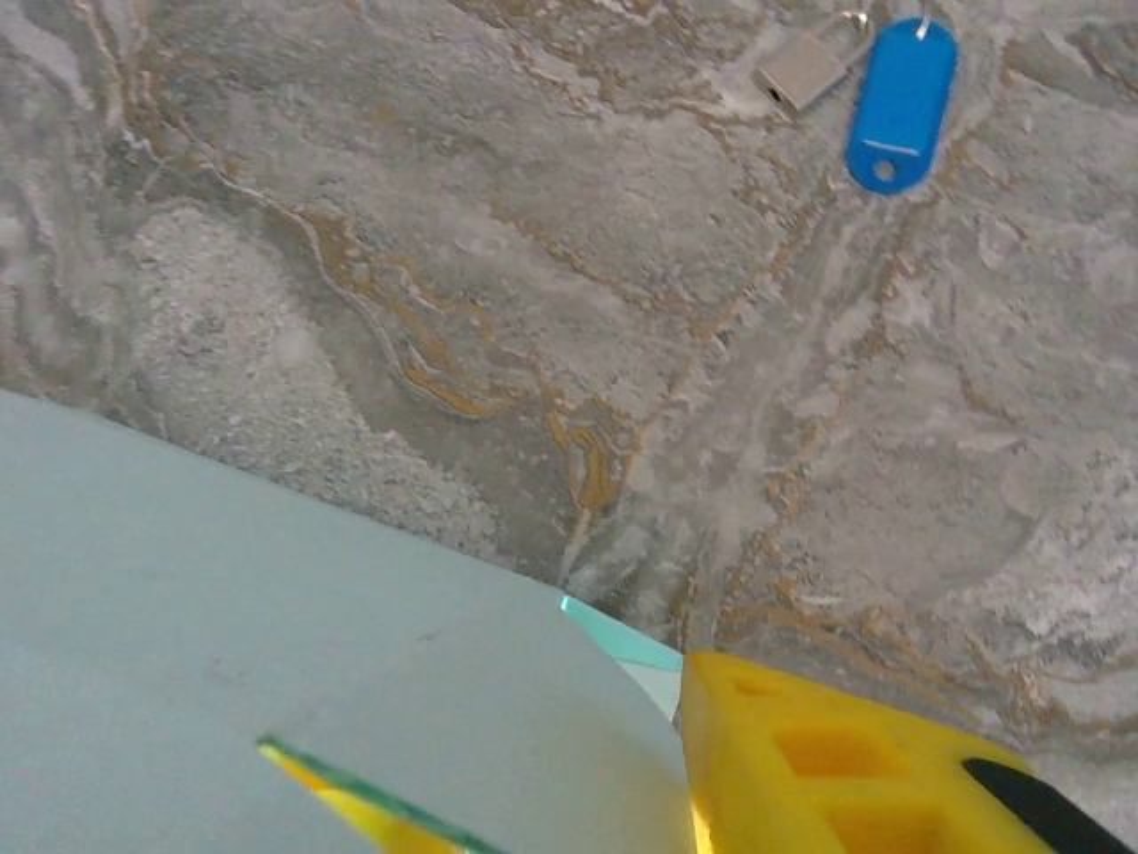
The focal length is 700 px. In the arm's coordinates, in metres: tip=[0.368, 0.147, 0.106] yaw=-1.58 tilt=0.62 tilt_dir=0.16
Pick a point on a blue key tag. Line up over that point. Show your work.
Blue key tag: pixel (898, 120)
Where the gripper would land: (618, 622)
Error right in the image ≈ 0.080 m
Error up in the image ≈ 0.131 m
Image right, in the arm's axes = (cos(yaw), sin(yaw)) = (cos(-1.58), sin(-1.58)) = (-0.009, -1.000)
Image up, in the arm's axes = (-sin(yaw), cos(yaw)) = (1.000, -0.009)
Move = error right * image right + error up * image up = 0.080 * (-0.009, -1.000) + 0.131 * (1.000, -0.009) = (0.130, -0.081) m
Goal = tip + move = (0.368, 0.147) + (0.130, -0.081) = (0.498, 0.066) m
Distance to move = sqrt(0.130^2 + (-0.081)^2) = 0.153 m
Lined up to begin with (within 0.02 m)? 0.153 >= 0.02, so no
